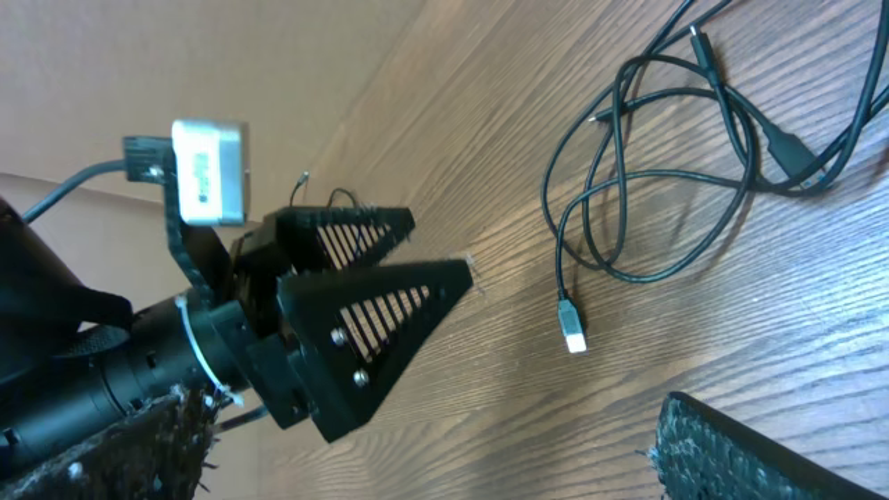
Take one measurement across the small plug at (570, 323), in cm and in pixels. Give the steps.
Actual span ~ 4.2 cm
Edge pixels: (563, 299), (578, 351)
Apparent span = sqrt((578 - 563)**2 + (351 - 299)**2) = 54 px
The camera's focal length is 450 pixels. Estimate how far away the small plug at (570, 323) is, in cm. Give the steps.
Depth = focal length * actual span / apparent span = 450 * 4.2 / 54 = 35.0 cm
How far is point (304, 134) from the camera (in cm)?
84.6
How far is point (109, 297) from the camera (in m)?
0.20
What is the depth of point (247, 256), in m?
0.22
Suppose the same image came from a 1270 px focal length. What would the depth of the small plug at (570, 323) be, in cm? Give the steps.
Depth = focal length * actual span / apparent span = 1270 * 4.2 / 54 = 98.8 cm
